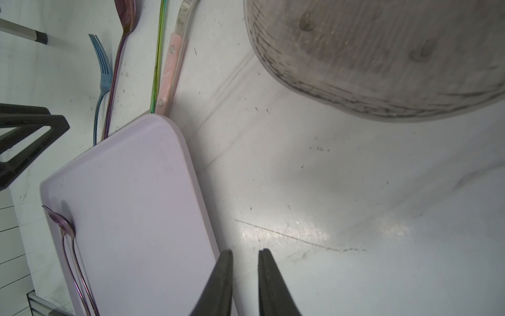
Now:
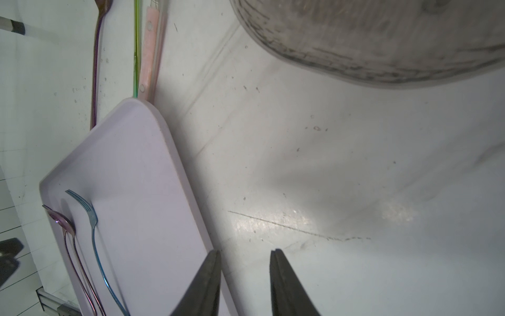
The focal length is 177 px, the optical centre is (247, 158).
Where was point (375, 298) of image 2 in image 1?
[369, 306]
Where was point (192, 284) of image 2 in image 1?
[211, 282]
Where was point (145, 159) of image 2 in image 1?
[157, 167]
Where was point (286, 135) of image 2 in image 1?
[292, 153]
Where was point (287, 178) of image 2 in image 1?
[292, 192]
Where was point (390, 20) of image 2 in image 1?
[384, 63]
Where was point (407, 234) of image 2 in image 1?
[398, 247]
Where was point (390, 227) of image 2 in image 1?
[383, 240]
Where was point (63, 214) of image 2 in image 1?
[63, 215]
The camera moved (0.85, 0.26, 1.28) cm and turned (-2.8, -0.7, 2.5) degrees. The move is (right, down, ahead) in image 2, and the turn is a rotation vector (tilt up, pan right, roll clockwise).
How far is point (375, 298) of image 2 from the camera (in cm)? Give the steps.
Match in image 1: (369, 306)
Lens distortion: small, but non-square pixels can throw off triangulation
Estimated depth: about 10.9 cm
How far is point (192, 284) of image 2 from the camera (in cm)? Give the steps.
Match in image 1: (211, 282)
Lens distortion: small, but non-square pixels can throw off triangulation
Estimated depth: about 7.0 cm
